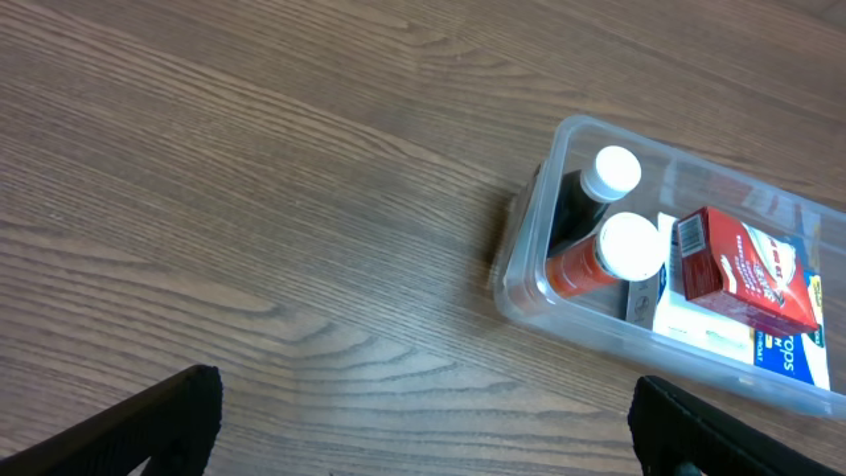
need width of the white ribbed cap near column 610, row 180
About 3.4 centimetres across.
